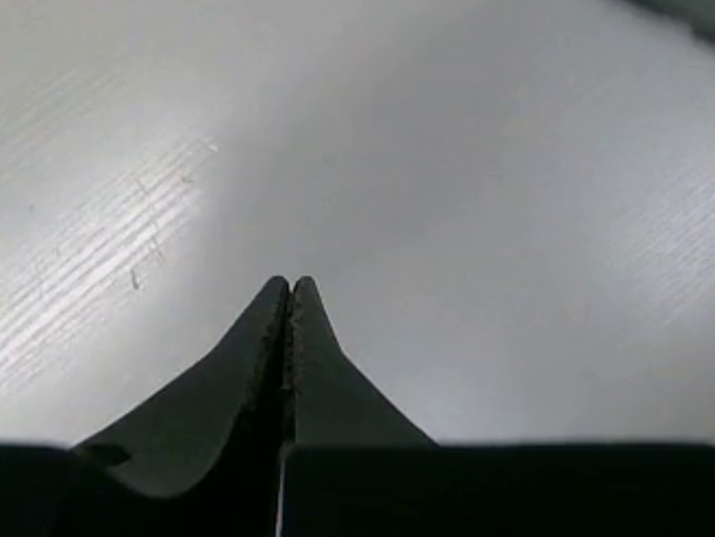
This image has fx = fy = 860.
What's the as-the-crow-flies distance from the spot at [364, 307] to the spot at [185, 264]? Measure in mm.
I get 81 millimetres.

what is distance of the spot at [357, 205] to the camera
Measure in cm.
38.1 centimetres or so.

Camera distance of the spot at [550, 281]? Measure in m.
It's 0.399 metres away.

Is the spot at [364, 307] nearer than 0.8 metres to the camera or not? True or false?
true

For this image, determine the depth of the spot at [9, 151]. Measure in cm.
Around 35.7 centimetres.

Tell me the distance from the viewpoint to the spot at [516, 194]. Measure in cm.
That's 39.2 centimetres.

